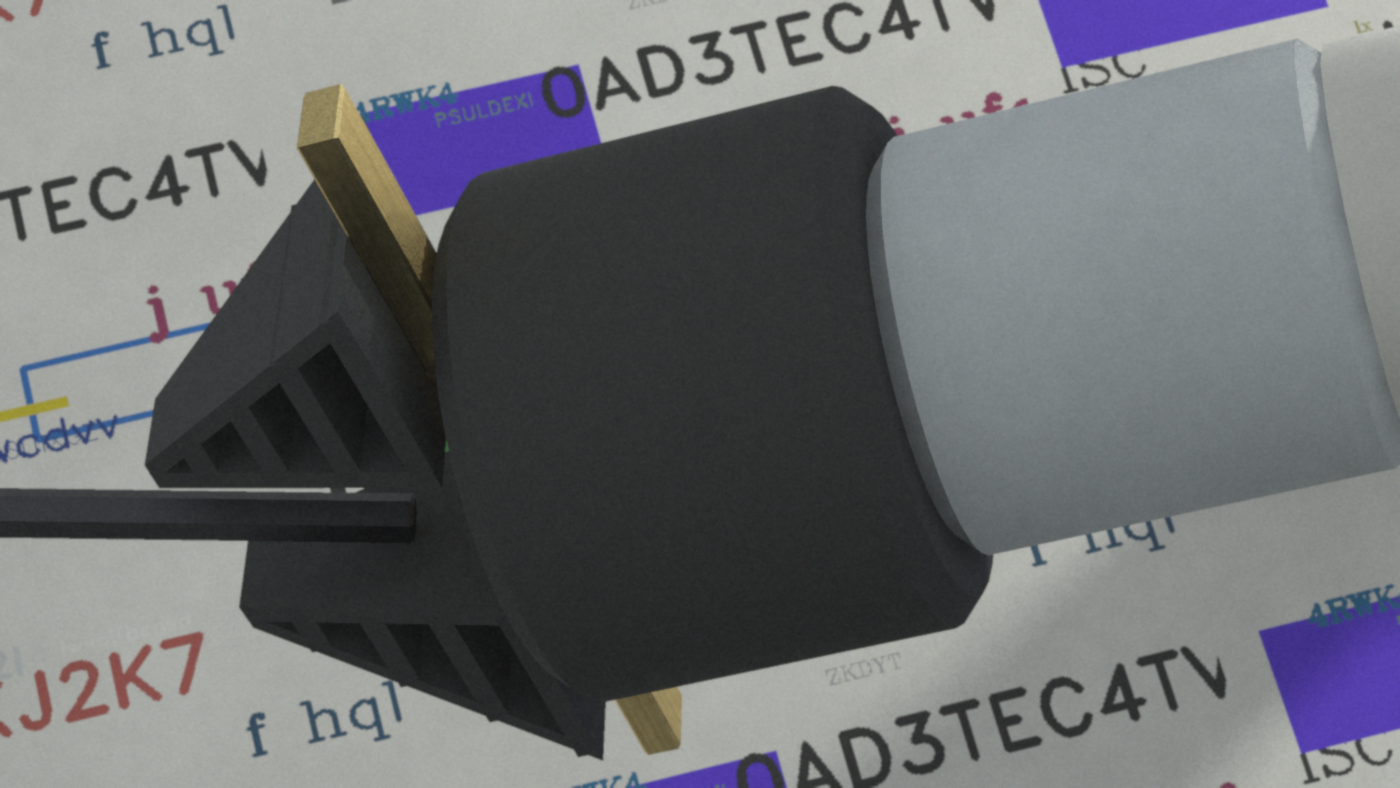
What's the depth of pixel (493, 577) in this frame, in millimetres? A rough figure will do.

Roughly 510 mm from the viewpoint.

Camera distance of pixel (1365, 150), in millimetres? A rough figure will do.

Somewhere near 486 mm.

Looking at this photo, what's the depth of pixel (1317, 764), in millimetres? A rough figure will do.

Its depth is about 939 mm.

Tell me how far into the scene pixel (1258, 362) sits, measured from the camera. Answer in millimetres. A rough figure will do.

Close to 488 mm.

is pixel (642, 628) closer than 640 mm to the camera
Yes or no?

yes

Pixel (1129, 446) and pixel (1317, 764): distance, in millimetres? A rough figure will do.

I'd say 461 mm.

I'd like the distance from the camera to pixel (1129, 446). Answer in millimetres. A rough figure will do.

496 mm from the camera.

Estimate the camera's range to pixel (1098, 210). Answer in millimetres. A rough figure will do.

Its depth is about 492 mm.

